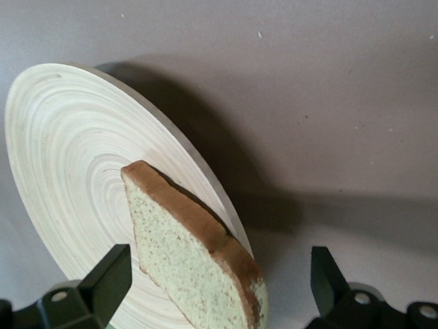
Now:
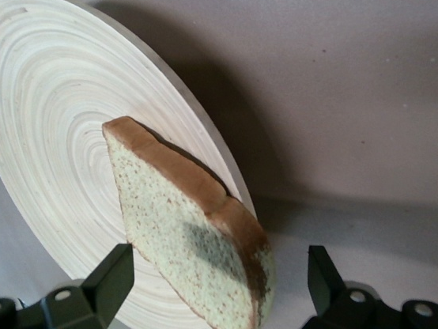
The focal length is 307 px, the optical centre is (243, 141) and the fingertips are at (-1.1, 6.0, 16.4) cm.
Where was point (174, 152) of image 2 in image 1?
[183, 195]
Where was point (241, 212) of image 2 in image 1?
[239, 251]
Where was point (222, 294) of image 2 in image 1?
[223, 318]
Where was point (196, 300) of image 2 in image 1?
[201, 323]
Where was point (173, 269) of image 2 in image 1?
[181, 295]
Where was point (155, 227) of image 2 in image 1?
[166, 258]
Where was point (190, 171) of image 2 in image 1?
[196, 213]
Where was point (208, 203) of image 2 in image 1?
[211, 243]
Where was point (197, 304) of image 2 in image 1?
[202, 327]
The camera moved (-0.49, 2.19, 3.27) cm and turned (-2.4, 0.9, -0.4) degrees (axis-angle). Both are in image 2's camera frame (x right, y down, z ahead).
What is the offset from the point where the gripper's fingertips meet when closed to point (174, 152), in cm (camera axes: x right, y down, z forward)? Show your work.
Same point in image 1: (183, 195)
Lens distortion: small
Without the rotation = (183, 195) rotated by (2.4, -0.9, 0.4) degrees = (178, 182)
Shift in y = 182 - 152 = 30 px
Pixels from centre = 182 - 141 = 41 px
Depth = (focal length * move down - pixels from centre * move ahead) / shift = (307 * 2.19 - 41 * 3.27) / 30 = (672.33 - 134.07) / 30 = 538.26 / 30 = 17.9 cm
Right of the camera = (x - centre x) * depth / focal length = (174 - 243) * 17.9 / 307 = -4.0 cm
Down from the camera = (y - centre y) * depth / focal length = (152 - 141) * 17.9 / 307 = 0.6 cm
Offset = (right, down, depth) - fingertips = (-4.0, 0.6, 17.9) - (-1.1, 6.0, 16.4) = (-2.9, -5.4, 1.5) cm
Between the fingers? no
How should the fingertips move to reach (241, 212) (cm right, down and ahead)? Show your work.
Same point in image 1: (239, 251)
Lens distortion: small
Without the rotation = (239, 251) rotated by (2.4, -0.9, 0.4) degrees = (234, 237)
Shift in y = 237 - 212 = 25 px
Pixels from centre = 237 - 141 = 96 px
Depth = (focal length * move down - pixels from centre * move ahead) / shift = (307 * 2.19 - 96 * 3.27) / 25 = (672.33 - 313.92) / 25 = 358.41 / 25 = 14.3 cm
Right of the camera = (x - centre x) * depth / focal length = (241 - 243) * 14.3 / 307 = -0.1 cm
Down from the camera = (y - centre y) * depth / focal length = (212 - 141) * 14.3 / 307 = 3.3 cm
Offset = (right, down, depth) - fingertips = (-0.1, 3.3, 14.3) - (-1.1, 6.0, 16.4) = (1.0, -2.7, -2.1) cm
Between the fingers? no
